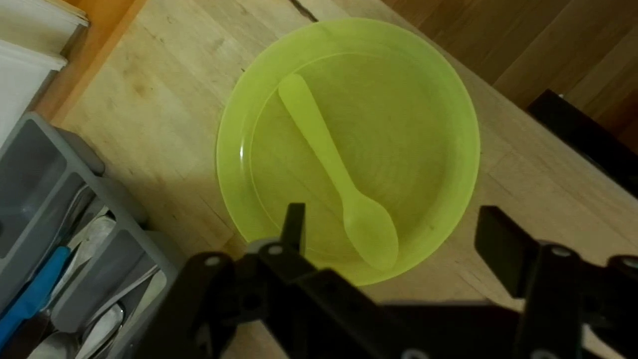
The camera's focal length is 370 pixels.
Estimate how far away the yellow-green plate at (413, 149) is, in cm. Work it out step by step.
Real size ≈ 18.2 cm
Edges: (230, 97), (472, 193)
Size in the image = sqrt((472 - 230)^2 + (193 - 97)^2) = 260 px
Depth = focal length * real size / size in the image = 370 * 18.2 / 260 = 25.9 cm
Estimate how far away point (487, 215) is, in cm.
15.2
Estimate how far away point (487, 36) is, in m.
1.092
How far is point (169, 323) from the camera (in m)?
0.086
